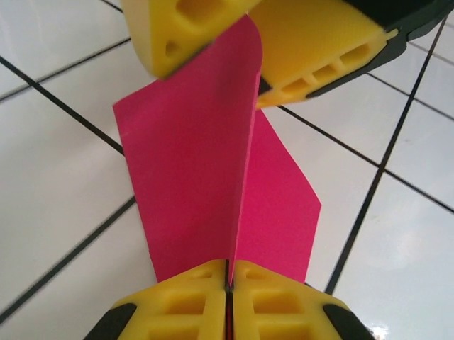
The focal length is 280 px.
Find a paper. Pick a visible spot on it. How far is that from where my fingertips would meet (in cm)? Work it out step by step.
Where the fingertips would meet: at (229, 273), depth ≈ 9.4 cm
Paper: at (186, 127), depth ≈ 16.0 cm
Forward = object depth − fingertip depth = 16.0 − 9.4 = 6.6 cm
Right of the fingertips ≈ -2.4 cm
Down from the fingertips ≈ -6.0 cm
Straight-line distance = √(forward² + right² + down²) = √(6.6² + (-2.4)² + (-6.0)²) = 9.2 cm
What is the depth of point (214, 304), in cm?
6.4
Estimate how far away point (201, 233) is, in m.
0.133
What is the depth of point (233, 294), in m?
0.070
